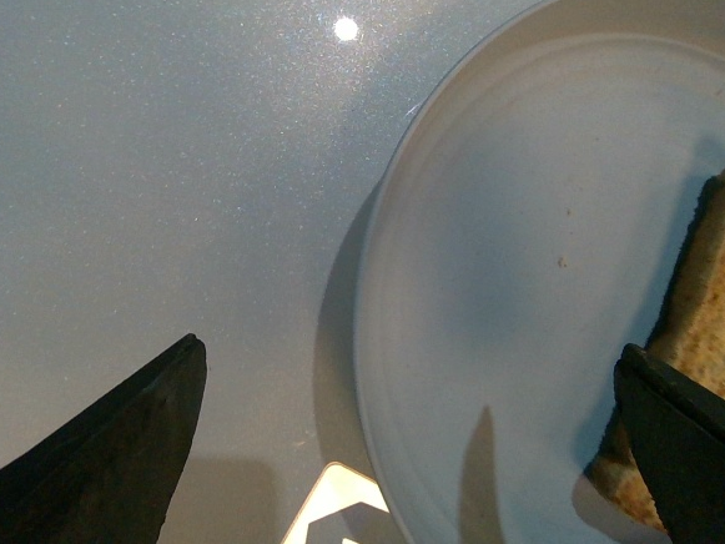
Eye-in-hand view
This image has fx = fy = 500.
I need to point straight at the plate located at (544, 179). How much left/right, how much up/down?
right 0.047 m and up 0.012 m
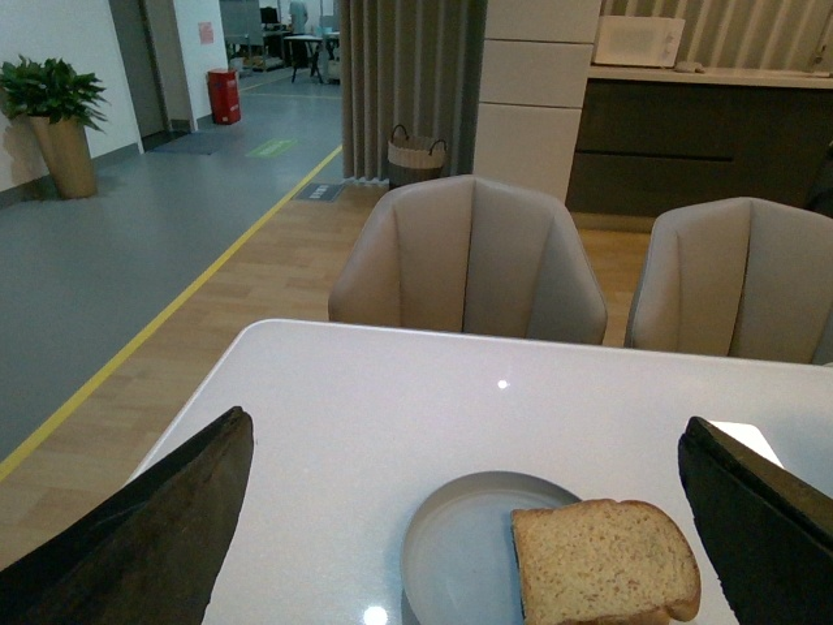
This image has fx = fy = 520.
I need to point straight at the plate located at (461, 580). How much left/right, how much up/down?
right 0.030 m and down 0.345 m
